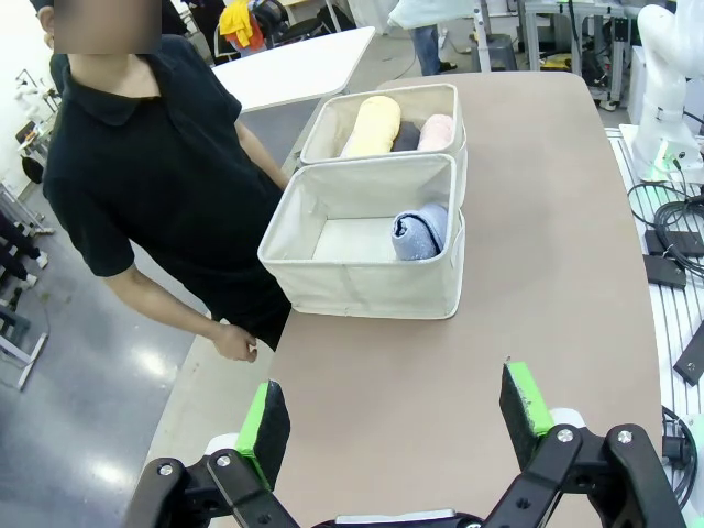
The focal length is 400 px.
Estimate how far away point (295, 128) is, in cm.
285.2
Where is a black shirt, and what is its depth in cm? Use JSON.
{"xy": [155, 173], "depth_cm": 60.8}
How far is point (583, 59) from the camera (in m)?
2.00
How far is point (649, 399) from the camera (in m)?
0.41
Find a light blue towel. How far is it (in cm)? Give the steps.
Position in the image: (419, 230)
Opposite edges: (419, 210), (419, 259)
Size in the image = 259 − 210 = 49 px
Physical size ≈ 6.1 cm
Distance from the camera = focal length × physical size ÷ size in the image = 400 × 6.1 ÷ 49 = 49.8 cm
